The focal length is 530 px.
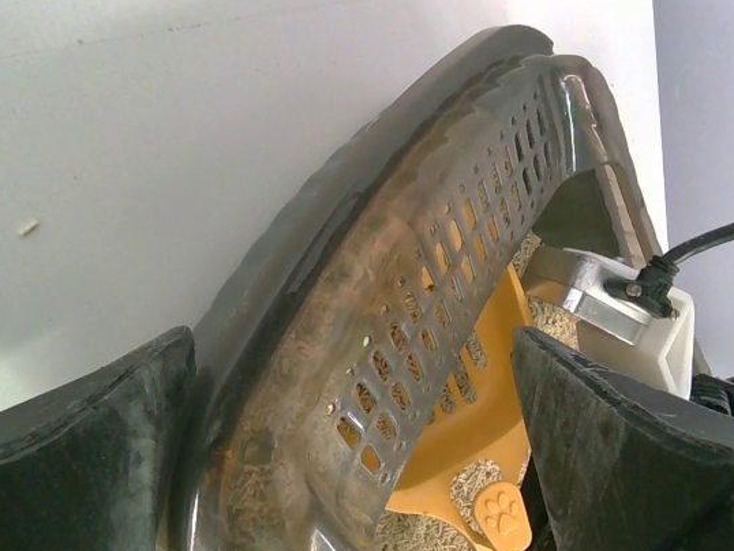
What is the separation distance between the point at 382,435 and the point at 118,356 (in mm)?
85

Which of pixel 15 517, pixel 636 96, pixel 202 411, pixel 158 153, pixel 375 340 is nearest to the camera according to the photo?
pixel 15 517

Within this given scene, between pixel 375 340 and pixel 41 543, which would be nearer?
pixel 41 543

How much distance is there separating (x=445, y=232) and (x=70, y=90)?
0.381 feet

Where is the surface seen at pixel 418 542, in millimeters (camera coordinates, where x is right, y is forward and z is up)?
(26, 267, -135)

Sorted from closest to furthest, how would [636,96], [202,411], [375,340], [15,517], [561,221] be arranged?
[15,517], [202,411], [375,340], [561,221], [636,96]

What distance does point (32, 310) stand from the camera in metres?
0.145

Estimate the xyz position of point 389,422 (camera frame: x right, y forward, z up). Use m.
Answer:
(0.006, 0.151, -0.042)

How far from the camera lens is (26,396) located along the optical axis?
146 mm

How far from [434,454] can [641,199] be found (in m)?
0.162

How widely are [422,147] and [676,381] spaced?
0.129m

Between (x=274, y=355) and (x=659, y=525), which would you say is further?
(x=274, y=355)

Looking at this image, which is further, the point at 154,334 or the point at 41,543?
the point at 154,334

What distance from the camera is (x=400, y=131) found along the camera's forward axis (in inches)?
6.34

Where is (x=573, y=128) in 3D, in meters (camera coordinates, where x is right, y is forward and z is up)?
(0.086, 0.220, 0.061)

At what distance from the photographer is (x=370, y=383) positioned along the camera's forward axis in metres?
0.143

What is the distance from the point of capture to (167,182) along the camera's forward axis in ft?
0.563

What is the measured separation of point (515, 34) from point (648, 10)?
1.293 feet

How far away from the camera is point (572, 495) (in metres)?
0.108

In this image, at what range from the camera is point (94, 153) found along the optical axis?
15.5 cm

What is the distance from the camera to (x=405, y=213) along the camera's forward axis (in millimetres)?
151

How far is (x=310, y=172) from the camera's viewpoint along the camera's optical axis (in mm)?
215
